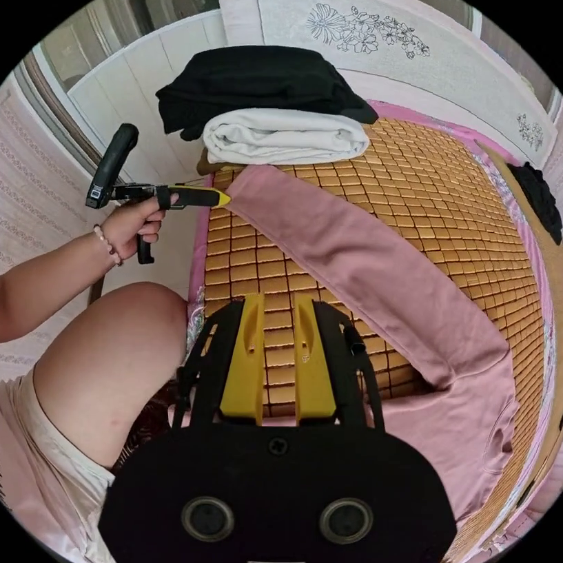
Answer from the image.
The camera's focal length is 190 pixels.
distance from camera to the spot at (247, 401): 6 centimetres.
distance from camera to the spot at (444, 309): 20 centimetres.
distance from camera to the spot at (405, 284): 22 centimetres.
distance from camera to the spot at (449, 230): 27 centimetres.
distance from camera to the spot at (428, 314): 20 centimetres.
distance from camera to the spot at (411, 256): 23 centimetres.
